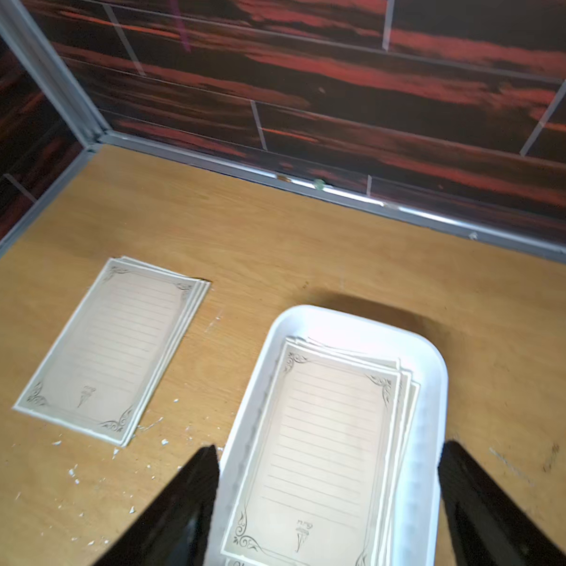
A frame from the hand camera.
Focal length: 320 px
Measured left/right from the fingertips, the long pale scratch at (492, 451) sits 23.2 cm right.
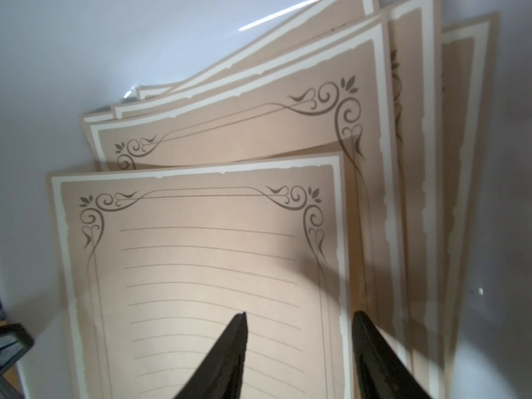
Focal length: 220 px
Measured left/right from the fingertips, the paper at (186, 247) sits 6.6 cm left.
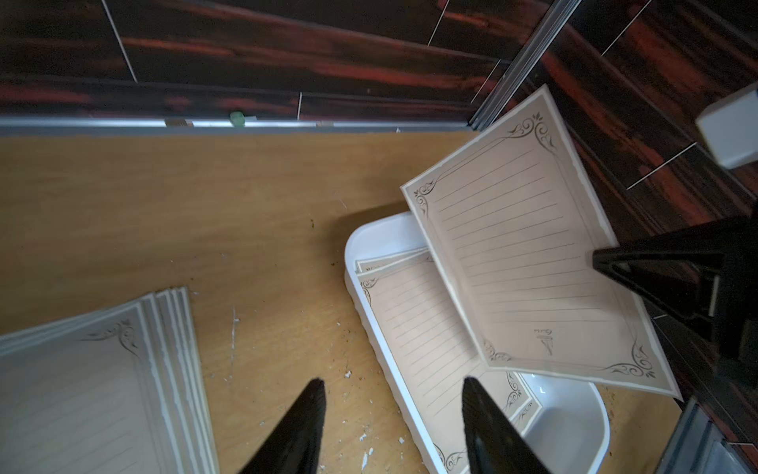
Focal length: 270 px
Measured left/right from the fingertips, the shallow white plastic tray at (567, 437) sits 22.5 cm right.
